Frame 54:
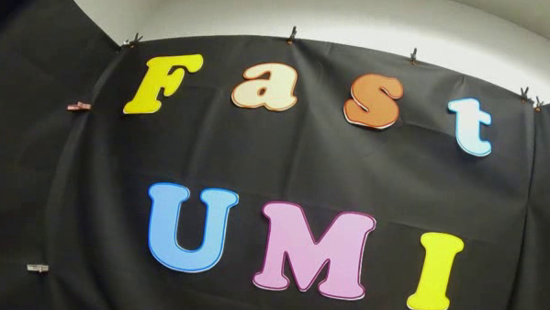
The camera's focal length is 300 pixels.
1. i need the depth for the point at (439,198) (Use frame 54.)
~0.985 meters
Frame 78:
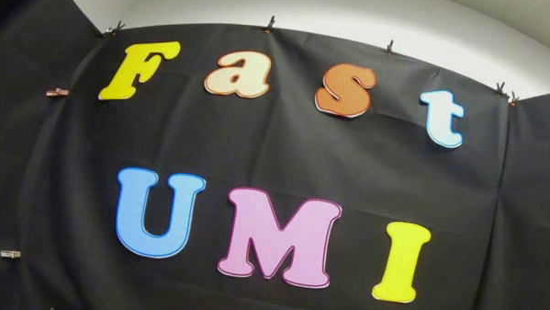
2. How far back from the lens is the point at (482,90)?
~1.303 meters
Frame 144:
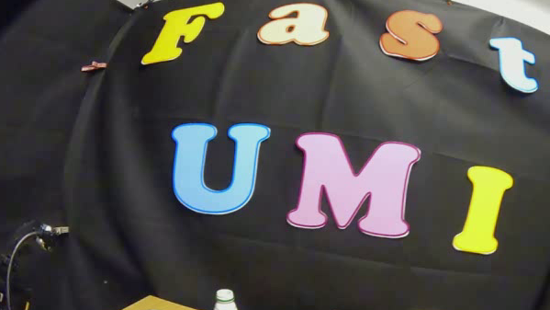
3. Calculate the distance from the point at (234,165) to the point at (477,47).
~1.077 meters
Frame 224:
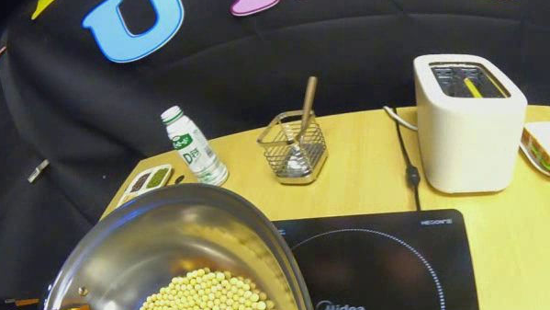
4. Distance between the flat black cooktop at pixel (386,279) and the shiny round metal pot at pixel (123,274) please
~0.262 meters
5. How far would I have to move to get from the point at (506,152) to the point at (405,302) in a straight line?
~0.243 meters
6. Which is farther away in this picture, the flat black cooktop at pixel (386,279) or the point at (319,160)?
The point at (319,160)
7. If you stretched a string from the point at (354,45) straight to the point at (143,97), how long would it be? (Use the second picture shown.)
~0.979 meters
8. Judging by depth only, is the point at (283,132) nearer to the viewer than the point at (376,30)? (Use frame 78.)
Yes
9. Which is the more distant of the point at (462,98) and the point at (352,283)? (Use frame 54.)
The point at (462,98)
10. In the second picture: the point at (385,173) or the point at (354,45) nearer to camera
The point at (385,173)
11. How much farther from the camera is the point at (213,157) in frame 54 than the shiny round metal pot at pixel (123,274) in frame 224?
0.856 meters
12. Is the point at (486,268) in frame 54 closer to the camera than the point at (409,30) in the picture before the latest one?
Yes
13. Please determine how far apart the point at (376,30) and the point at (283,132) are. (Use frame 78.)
~0.992 meters
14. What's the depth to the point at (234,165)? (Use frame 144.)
~0.967 meters
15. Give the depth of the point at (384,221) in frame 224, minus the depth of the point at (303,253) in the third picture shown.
-0.558 meters
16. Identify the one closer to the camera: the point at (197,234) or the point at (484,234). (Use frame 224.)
The point at (197,234)
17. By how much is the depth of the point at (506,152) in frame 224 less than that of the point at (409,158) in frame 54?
0.785 meters
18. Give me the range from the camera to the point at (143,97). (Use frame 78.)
~1.113 meters
